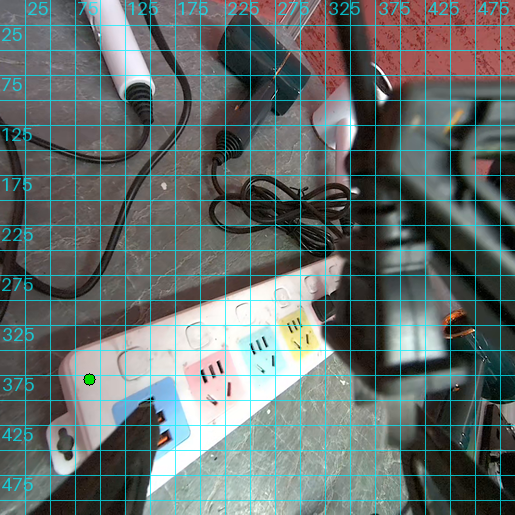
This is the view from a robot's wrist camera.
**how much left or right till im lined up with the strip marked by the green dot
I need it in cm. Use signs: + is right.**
-9.6

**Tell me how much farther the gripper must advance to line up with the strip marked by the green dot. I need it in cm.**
4.6

